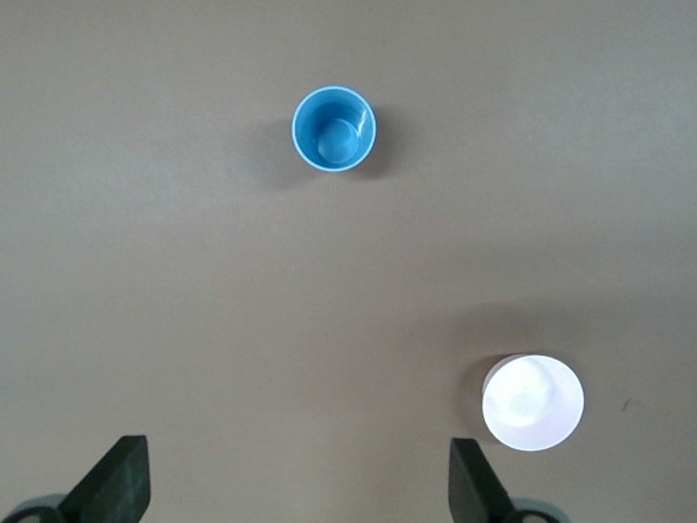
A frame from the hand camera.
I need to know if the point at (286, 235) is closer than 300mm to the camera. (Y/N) N.
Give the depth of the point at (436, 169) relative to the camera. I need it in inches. 24.1in.
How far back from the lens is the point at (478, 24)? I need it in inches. 23.3in.
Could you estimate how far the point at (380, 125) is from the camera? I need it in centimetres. 60.5cm.
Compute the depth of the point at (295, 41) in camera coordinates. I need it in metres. 0.594m.
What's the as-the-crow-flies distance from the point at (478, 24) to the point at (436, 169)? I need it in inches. 6.6in.
